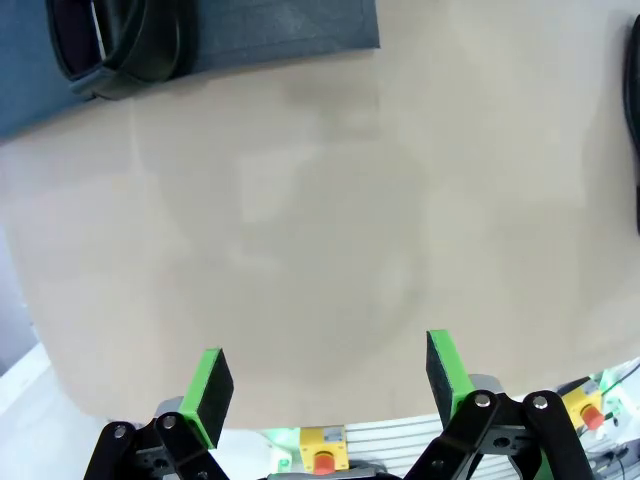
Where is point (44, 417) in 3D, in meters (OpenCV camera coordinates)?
(-1.180, 0.726, 1.084)

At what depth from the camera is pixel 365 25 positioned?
0.212 metres

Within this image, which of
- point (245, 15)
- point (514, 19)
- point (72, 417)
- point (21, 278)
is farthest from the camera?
point (72, 417)

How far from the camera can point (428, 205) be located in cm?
31.4

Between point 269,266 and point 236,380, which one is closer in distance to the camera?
point 269,266

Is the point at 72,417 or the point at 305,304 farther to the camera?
the point at 72,417

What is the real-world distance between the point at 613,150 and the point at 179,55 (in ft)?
1.366

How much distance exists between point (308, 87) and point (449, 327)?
267mm

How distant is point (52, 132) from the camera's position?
0.293 metres

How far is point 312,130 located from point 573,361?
41.6 centimetres

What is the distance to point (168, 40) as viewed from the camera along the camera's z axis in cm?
17.9

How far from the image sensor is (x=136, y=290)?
0.345m

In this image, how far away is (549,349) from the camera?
361 millimetres

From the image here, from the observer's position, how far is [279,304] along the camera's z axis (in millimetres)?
346

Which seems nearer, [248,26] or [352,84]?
[248,26]

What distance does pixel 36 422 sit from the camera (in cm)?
102.6

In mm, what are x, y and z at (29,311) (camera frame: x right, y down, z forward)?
(-385, 86, 360)

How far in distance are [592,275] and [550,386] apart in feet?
0.512

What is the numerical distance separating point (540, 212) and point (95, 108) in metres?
0.449

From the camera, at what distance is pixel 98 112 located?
28.9 centimetres

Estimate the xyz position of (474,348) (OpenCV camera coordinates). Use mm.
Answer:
(165, 111, 359)

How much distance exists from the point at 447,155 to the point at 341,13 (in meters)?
0.154

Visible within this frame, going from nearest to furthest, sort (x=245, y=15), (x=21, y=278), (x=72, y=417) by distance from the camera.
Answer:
(x=245, y=15), (x=21, y=278), (x=72, y=417)
